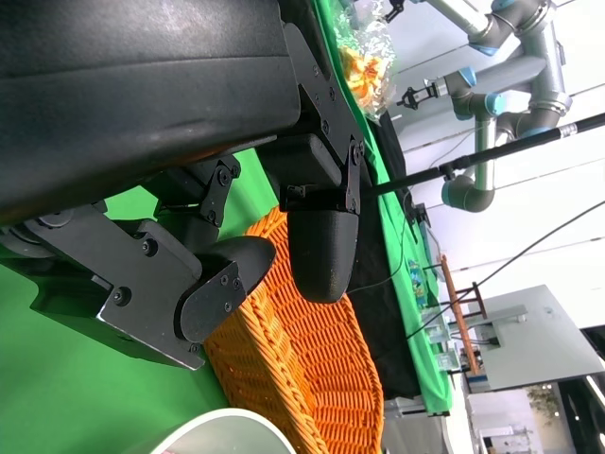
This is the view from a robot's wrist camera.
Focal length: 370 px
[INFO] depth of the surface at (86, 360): 0.224m
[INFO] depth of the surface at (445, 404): 1.010m
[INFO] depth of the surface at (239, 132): 0.078m
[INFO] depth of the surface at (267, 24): 0.084m
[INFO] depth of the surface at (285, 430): 0.293m
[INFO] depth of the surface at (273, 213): 0.349m
